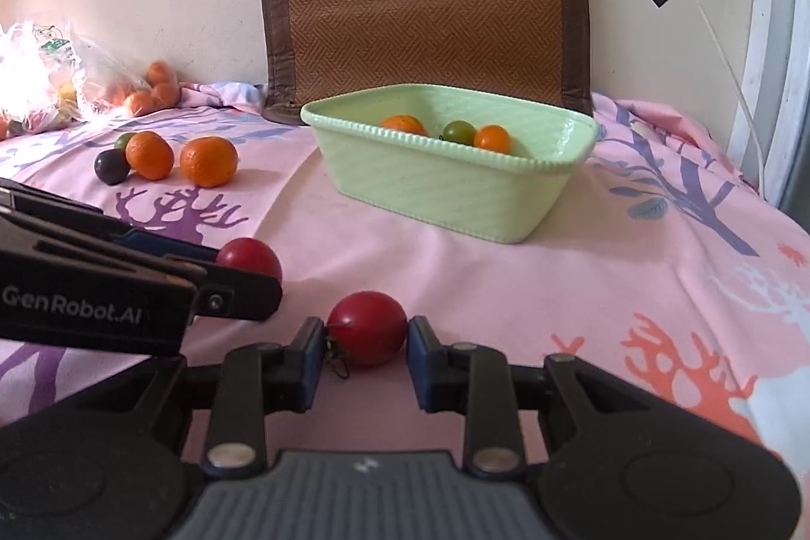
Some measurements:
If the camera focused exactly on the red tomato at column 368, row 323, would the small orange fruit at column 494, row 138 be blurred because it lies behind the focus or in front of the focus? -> behind the focus
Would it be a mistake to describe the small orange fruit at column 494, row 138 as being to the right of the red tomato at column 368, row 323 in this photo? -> no
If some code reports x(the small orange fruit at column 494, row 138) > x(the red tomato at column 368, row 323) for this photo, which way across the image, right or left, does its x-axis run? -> right
